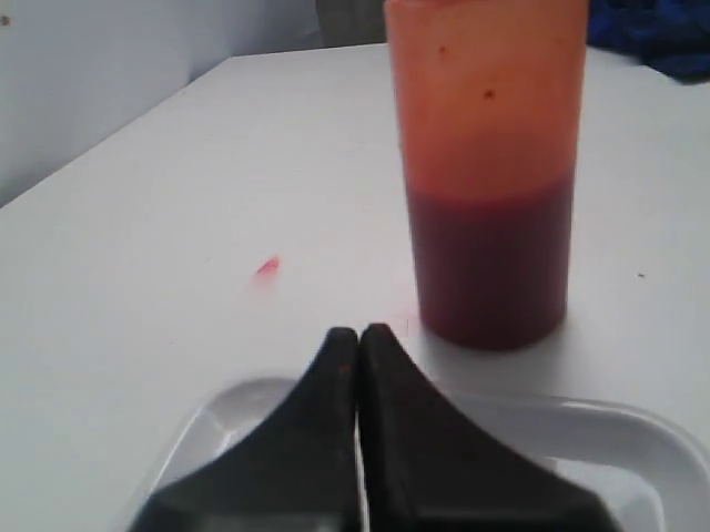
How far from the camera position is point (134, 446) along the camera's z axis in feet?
0.777

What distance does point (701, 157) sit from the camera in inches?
13.58

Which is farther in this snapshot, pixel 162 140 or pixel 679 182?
pixel 162 140

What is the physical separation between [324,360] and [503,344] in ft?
0.489

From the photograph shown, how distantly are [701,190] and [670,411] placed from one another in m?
0.168

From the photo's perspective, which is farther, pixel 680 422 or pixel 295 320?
pixel 295 320

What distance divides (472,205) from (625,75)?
1.173ft

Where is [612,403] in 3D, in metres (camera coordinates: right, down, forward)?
(0.096, 0.060, 0.204)

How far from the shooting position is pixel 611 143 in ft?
1.248

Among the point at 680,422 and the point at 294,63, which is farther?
the point at 294,63

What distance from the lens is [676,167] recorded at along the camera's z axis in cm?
34.0

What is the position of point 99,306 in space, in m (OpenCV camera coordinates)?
(-0.150, 0.038, 0.326)

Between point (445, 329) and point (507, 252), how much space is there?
5.4 centimetres

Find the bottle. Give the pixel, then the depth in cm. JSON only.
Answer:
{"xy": [488, 166], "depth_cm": 19.2}

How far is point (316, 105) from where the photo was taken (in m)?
0.542

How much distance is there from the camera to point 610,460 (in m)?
0.192

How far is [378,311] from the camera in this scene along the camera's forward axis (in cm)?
27.7

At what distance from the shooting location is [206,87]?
664 millimetres
